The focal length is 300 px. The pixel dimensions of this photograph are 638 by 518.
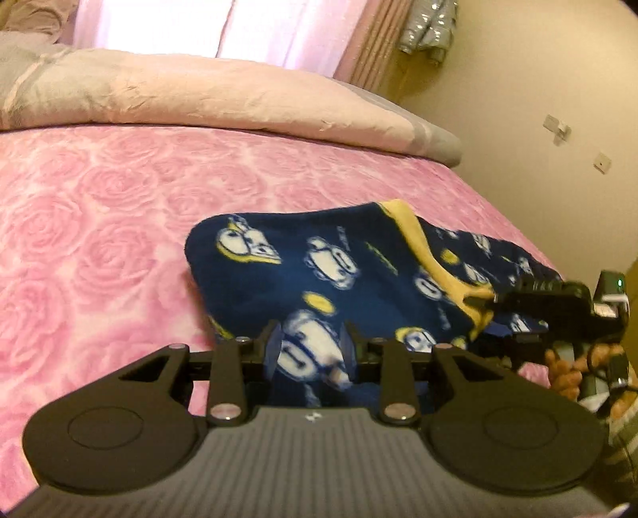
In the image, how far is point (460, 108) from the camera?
164.2 cm

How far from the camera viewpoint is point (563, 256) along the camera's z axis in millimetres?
1258

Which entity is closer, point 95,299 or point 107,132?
point 95,299

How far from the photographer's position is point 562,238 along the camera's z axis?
49.36 inches

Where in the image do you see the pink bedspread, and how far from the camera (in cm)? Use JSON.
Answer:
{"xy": [99, 238], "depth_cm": 25.9}

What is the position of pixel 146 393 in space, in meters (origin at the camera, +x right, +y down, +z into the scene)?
(-0.044, 0.033, 0.062)

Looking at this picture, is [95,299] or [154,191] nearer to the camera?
[95,299]

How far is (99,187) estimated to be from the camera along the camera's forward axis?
0.315 m

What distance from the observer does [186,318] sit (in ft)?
0.776

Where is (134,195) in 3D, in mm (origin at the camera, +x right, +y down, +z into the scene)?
(-243, -93, 332)

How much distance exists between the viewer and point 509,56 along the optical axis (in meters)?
1.233

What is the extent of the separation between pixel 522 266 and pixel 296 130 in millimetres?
585

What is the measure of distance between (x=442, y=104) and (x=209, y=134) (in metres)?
1.832

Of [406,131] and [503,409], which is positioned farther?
[406,131]

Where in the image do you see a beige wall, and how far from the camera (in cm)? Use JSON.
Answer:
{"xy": [538, 80], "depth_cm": 114.0}

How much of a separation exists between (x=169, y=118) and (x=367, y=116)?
528 millimetres

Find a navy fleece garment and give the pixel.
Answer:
(319, 259)

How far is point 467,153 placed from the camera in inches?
66.70

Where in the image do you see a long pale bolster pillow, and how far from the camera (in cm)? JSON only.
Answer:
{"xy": [199, 95], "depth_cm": 53.1}

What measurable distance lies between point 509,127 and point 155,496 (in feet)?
6.552

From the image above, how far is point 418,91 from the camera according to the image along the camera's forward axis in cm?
187.2
